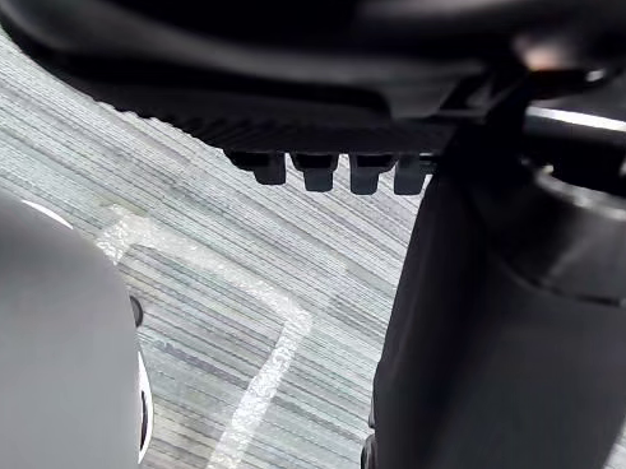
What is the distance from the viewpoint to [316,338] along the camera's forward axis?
0.600 m

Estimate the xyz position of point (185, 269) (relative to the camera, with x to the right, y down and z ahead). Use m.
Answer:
(-0.177, 0.049, 0.560)

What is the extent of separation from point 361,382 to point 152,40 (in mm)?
628

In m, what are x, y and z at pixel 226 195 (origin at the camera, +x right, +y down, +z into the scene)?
(-0.128, -0.058, 0.585)

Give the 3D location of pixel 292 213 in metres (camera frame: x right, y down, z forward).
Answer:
(-0.031, -0.033, 0.609)

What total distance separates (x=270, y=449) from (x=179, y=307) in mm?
243

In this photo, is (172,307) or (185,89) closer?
(185,89)

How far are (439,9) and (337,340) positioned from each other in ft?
1.975

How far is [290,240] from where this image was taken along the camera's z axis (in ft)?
1.980

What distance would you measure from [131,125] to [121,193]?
0.318 feet

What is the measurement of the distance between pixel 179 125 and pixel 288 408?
577mm

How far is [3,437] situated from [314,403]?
50.6cm

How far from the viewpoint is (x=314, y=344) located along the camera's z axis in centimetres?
59.7

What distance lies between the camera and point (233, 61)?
5.2cm

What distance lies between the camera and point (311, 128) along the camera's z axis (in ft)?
0.196

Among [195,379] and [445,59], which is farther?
[195,379]

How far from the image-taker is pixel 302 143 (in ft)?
0.228

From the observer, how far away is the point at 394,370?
2.36 inches

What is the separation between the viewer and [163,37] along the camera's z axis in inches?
1.94

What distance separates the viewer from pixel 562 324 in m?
0.041

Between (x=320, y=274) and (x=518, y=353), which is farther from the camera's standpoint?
(x=320, y=274)
